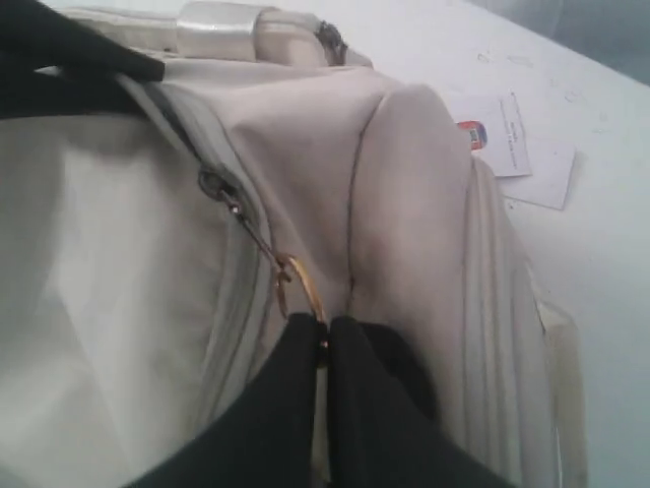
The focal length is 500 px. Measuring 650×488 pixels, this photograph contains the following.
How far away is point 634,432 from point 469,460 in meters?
0.273

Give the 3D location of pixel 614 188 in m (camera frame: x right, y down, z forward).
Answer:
(0.186, -0.021, 0.323)

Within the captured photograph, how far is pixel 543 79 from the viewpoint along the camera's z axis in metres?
0.359

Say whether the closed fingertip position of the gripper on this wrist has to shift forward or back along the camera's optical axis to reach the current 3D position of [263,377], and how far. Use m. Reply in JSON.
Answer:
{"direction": "back", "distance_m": 0.033}

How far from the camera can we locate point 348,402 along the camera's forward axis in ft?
0.266

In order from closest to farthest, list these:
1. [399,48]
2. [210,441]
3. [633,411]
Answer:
[210,441], [633,411], [399,48]

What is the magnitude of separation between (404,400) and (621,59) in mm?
437

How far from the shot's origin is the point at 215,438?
2.70 inches

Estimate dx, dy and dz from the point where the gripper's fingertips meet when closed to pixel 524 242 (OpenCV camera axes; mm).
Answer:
(128, -19, 200)

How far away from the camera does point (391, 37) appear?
1.299 ft

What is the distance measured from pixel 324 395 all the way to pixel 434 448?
0.136 feet

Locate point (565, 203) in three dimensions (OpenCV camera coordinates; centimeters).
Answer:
(15.5, -1.2, 32.5)

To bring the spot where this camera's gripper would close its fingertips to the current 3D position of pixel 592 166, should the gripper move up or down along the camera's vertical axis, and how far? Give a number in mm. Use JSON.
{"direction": "up", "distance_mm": 68}

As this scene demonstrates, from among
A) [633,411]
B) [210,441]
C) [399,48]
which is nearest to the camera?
[210,441]

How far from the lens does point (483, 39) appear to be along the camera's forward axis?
38.1cm

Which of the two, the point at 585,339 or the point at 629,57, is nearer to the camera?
the point at 585,339

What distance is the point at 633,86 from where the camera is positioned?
346mm

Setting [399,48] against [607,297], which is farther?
[399,48]

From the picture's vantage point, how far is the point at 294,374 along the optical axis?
8.8 centimetres

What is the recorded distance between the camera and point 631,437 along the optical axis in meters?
0.277

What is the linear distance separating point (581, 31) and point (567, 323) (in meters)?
0.264

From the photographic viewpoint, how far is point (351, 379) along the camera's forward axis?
0.287 feet

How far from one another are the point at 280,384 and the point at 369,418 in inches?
0.66

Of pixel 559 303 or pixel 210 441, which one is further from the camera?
pixel 559 303

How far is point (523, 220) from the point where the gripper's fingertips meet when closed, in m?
0.244

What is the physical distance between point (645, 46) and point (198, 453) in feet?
1.513

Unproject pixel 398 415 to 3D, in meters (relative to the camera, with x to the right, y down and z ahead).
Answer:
(0.012, 0.030, 0.078)
